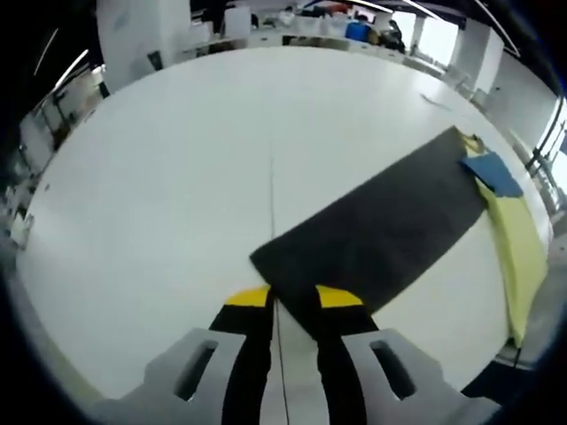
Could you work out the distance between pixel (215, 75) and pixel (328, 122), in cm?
37.9 centimeters

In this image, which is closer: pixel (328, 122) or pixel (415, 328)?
Pixel (415, 328)

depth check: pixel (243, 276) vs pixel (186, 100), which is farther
Pixel (186, 100)

